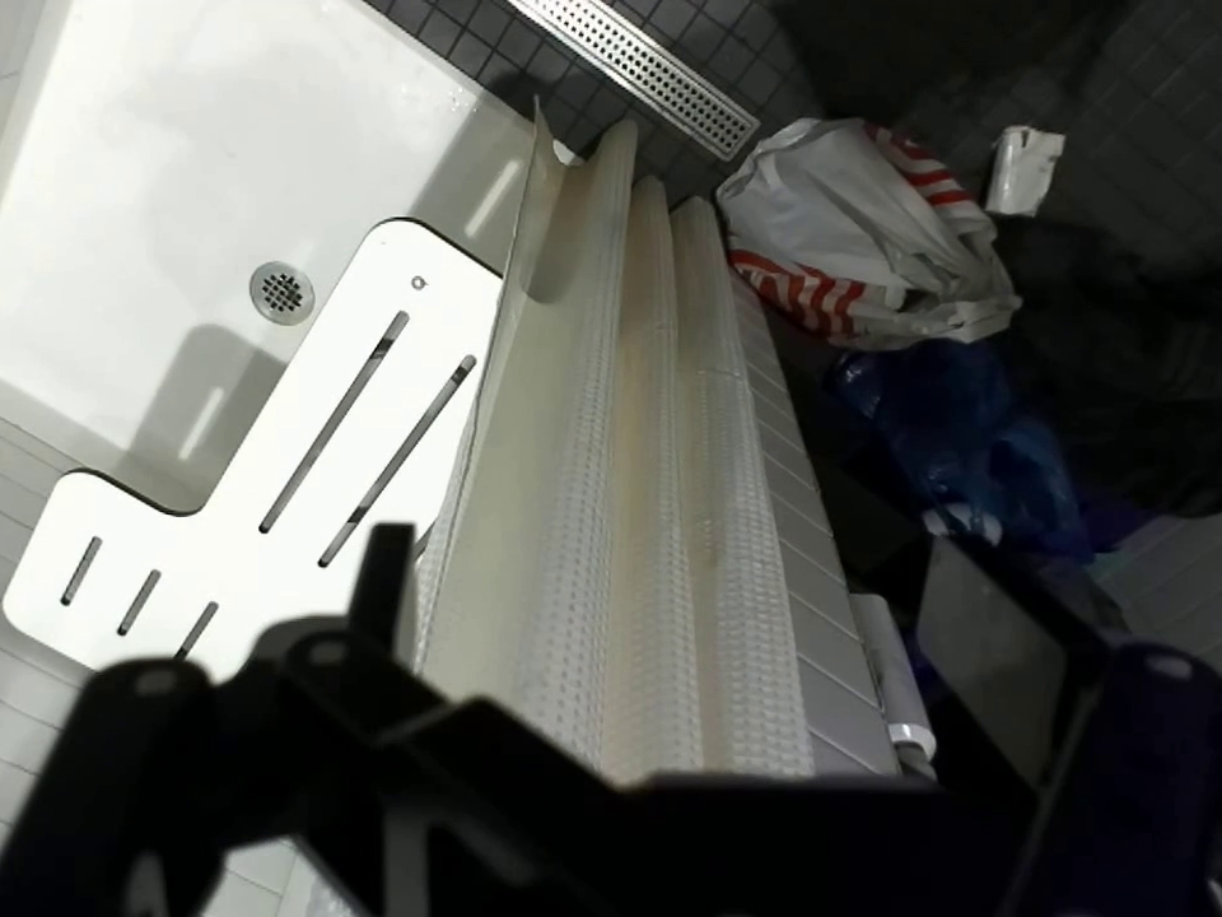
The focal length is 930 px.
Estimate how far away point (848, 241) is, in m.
1.42
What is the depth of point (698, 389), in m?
0.98
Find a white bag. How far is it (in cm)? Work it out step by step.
Location: (862, 233)
Opposite edges: (793, 316), (949, 174)
Size in pixels = √((949 - 793)² + (316 - 174)²) = 211 px
True size ≈ 31.0 cm
Depth = focal length × true size / size in pixels = 930 × 31.0 / 211 = 136.6 cm
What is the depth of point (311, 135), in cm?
162.8
